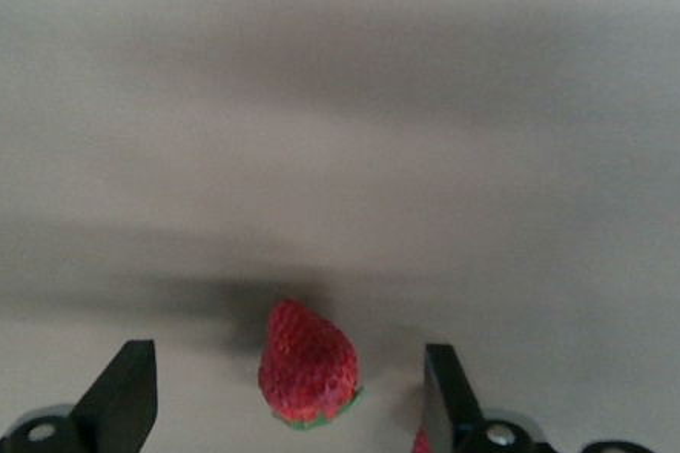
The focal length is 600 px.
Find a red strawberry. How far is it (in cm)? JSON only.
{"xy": [307, 370], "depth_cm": 17.5}
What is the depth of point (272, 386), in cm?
17.7
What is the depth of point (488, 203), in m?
0.183
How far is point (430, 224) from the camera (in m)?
0.185
